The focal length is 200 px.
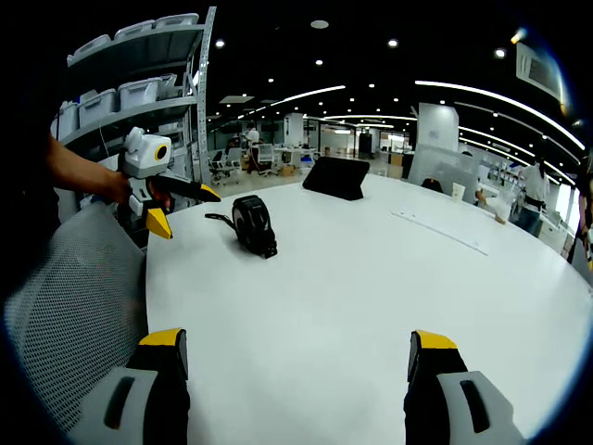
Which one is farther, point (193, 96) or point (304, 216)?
point (193, 96)

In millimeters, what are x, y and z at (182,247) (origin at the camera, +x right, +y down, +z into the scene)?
(-228, 22, 333)

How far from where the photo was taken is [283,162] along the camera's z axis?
410.5cm

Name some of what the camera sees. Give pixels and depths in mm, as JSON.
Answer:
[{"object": "tape measure", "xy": [255, 223], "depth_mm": 302}]

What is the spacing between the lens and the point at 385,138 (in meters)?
4.510

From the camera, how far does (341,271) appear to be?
277 mm

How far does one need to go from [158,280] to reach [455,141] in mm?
5518

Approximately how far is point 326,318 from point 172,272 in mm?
241

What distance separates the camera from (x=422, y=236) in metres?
0.377

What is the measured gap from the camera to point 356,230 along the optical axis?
15.59 inches

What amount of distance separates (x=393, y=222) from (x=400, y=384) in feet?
1.249

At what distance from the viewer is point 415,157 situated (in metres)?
1.010

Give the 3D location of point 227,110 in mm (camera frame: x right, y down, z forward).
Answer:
(-1981, -3456, 4358)

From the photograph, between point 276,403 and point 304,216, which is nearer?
point 276,403

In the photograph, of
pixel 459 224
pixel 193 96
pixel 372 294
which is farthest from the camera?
pixel 193 96

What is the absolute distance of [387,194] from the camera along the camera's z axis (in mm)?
678

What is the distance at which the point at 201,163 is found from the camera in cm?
88.8

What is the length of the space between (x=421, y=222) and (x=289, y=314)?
0.433m
